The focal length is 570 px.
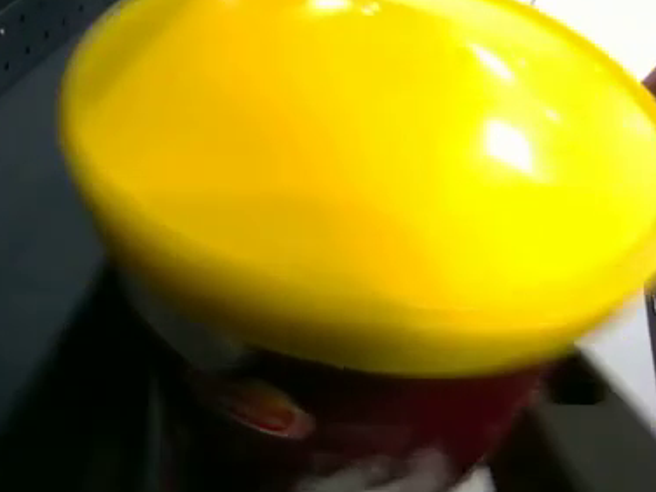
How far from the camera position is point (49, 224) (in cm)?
31.0

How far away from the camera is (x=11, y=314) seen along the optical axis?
0.266m

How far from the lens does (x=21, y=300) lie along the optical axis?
0.273 m

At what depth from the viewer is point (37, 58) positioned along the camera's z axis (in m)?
0.418
